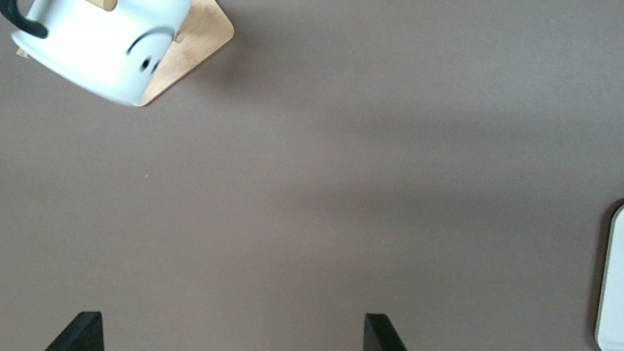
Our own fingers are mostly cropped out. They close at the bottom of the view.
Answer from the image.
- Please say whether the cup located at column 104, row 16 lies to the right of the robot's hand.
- no
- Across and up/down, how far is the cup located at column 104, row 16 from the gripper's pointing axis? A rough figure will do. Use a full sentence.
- To line the gripper up with the cup located at column 104, row 16 in its own frame, it should move 8 cm to the left and 14 cm up.
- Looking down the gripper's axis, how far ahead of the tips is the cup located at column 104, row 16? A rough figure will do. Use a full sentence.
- The gripper's remaining advance to be level with the cup located at column 104, row 16 is 10 cm.
